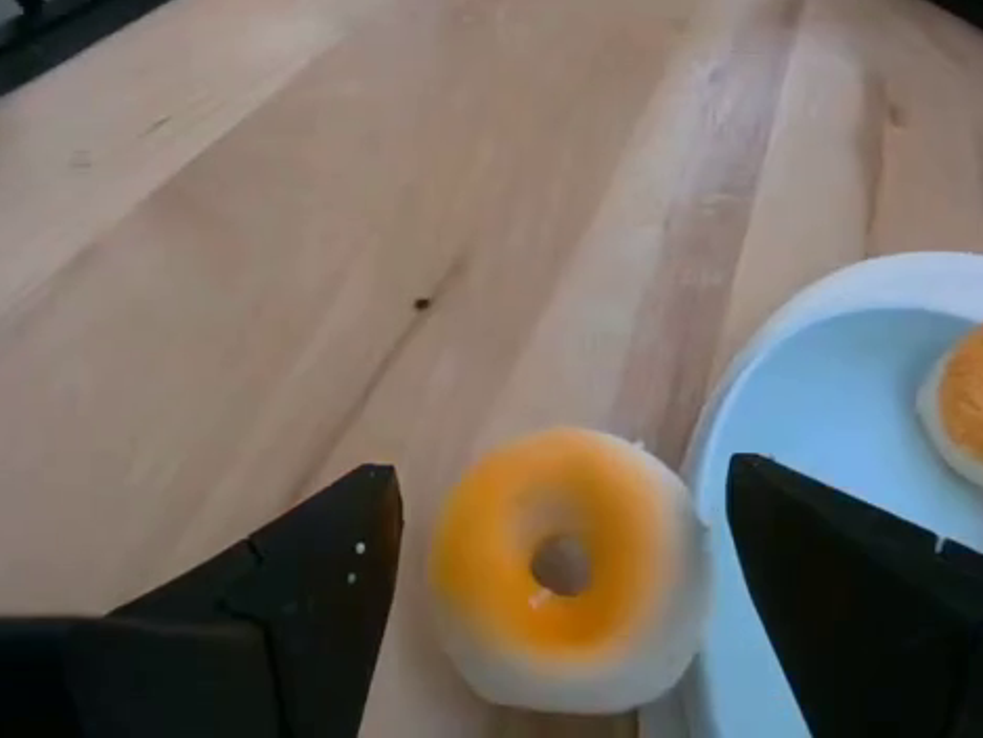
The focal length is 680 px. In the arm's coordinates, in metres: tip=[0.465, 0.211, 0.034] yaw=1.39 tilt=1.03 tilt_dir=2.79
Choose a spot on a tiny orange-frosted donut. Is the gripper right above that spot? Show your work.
Tiny orange-frosted donut: at (560, 567)
Spot straight below the gripper: (566, 479)
Error right in the image ≈ 0.001 m
Error up in the image ≈ -0.011 m
Image right, in the arm's axes = (cos(yaw), sin(yaw)) = (cos(1.39), sin(1.39)) = (0.180, 0.984)
Image up, in the arm's axes = (-sin(yaw), cos(yaw)) = (-0.984, 0.180)
Move = error right × image right + error up × image up = 0.001 × (0.180, 0.984) + (-0.011) × (-0.984, 0.180) = (0.011, -0.001) m
New position = tip + move = (0.465, 0.211) + (0.011, -0.001) = (0.476, 0.210) m
Distance to move = √(0.011² + (-0.001)²) = 0.011 m
Lined up (within 0.02 m)? 0.011 < 0.02, so yes
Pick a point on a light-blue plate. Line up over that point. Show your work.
Light-blue plate: at (774, 403)
Spot straight below the gripper: (566, 479)
Error right in the image ≈ 0.055 m
Error up in the image ≈ 0.032 m
Image right, in the arm's axes = (cos(yaw), sin(yaw)) = (cos(1.39), sin(1.39)) = (0.180, 0.984)
Image up, in the arm's axes = (-sin(yaw), cos(yaw)) = (-0.984, 0.180)
Move = error right × image right + error up × image up = 0.055 × (0.180, 0.984) + 0.032 × (-0.984, 0.180) = (-0.022, 0.060) m
New position = tip + move = (0.465, 0.211) + (-0.022, 0.060) = (0.443, 0.271) m
Distance to move = √((-0.022)² + 0.060²) = 0.064 m
Lined up to begin with (within 0.02 m)? 0.064 ≥ 0.02, so no
